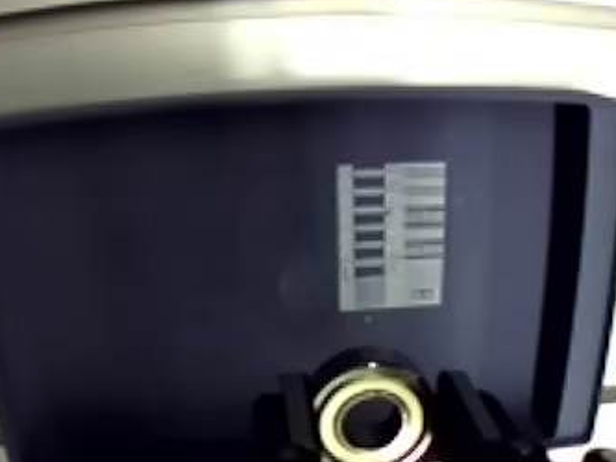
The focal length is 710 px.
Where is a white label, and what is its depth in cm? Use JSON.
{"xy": [394, 237], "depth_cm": 22.9}
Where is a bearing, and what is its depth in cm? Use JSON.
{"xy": [372, 422], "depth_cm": 18.4}
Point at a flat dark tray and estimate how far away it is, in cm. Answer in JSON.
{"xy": [156, 291], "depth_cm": 23.4}
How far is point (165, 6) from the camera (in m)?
0.206
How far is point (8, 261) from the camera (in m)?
0.224
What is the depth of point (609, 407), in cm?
27.0
